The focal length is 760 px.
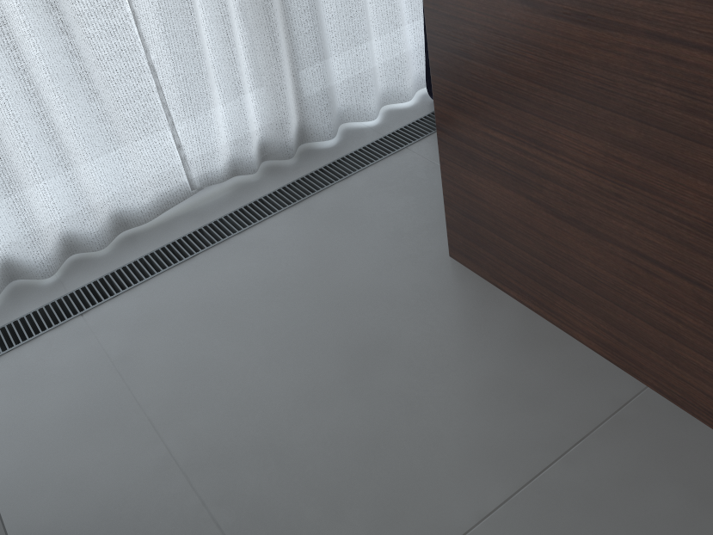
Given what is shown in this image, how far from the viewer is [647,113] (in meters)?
1.16

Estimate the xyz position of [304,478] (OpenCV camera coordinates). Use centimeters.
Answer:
(-10, 39, 145)

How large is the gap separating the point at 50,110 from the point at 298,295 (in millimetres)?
774

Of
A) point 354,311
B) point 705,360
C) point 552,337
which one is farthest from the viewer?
point 354,311

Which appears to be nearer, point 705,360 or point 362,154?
point 705,360

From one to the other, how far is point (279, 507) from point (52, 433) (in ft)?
1.83

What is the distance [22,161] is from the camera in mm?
1908

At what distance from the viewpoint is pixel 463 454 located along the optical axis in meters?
1.43

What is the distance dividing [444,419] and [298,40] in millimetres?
1242

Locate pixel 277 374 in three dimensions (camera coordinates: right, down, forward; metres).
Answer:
(-0.17, 0.23, 1.66)

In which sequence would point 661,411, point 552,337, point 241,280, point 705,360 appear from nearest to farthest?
point 705,360, point 661,411, point 552,337, point 241,280

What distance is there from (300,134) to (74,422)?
114cm

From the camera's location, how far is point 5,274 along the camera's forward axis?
80.2 inches

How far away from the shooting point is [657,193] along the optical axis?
1225mm

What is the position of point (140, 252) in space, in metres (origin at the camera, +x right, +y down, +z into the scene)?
(-0.60, -0.04, 2.10)

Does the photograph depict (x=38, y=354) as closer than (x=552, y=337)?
No

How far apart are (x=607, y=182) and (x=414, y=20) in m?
1.32

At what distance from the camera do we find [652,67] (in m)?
1.11

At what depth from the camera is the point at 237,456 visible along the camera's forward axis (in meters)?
1.51

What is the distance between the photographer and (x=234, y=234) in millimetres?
2094

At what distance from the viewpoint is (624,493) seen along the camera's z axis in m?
1.33

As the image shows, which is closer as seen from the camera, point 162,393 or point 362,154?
point 162,393

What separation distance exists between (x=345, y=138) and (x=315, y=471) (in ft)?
4.11
